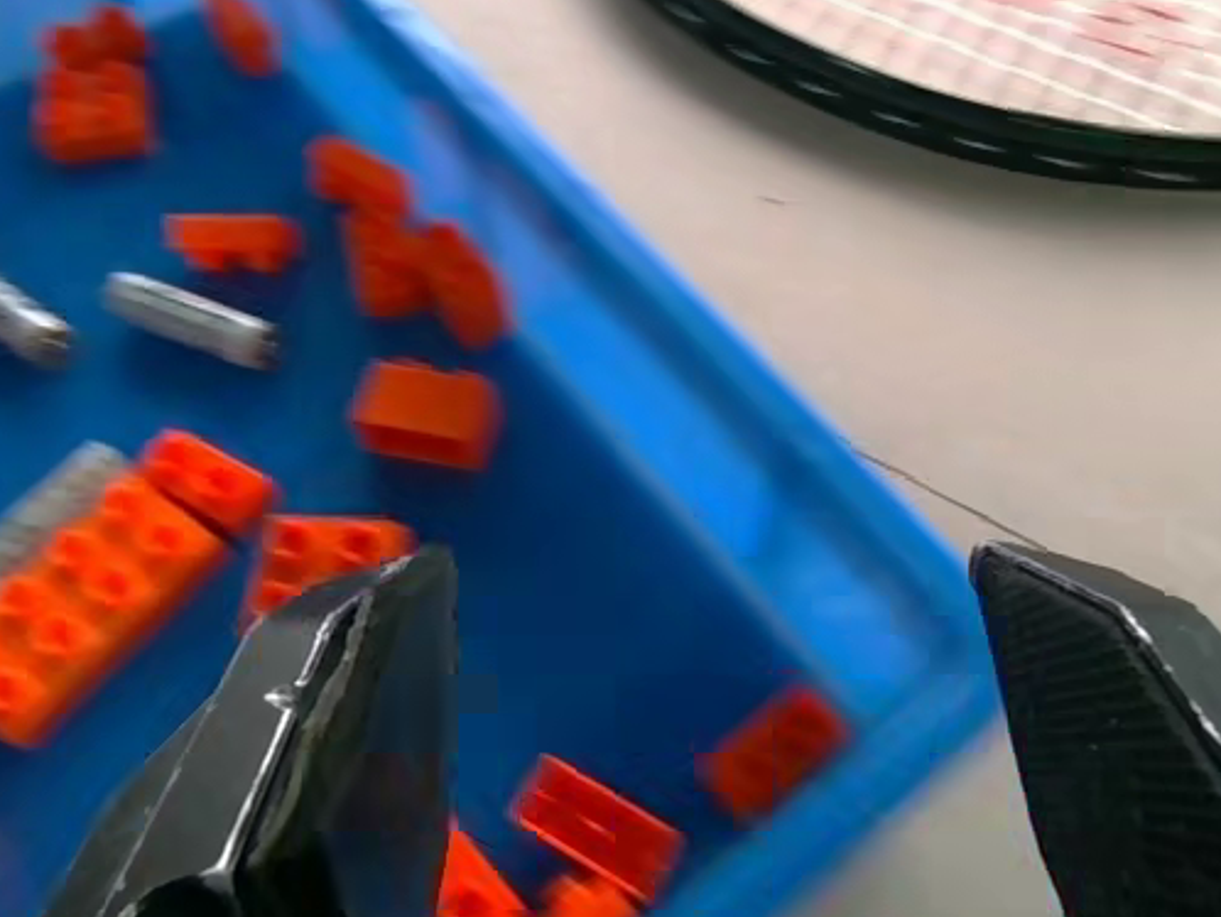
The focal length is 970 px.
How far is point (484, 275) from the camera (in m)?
0.237
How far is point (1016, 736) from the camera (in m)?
0.092
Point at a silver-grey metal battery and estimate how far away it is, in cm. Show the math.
Location: (160, 307)
Opposite edges: (107, 289), (277, 351)
Size in the image = sqrt((277 - 107)^2 + (351 - 289)^2) = 181 px
Actual size: about 4.7 cm
Distance = focal length * actual size / size in the image = 970 * 4.7 / 181 = 25.2 cm
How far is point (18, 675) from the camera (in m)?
0.198
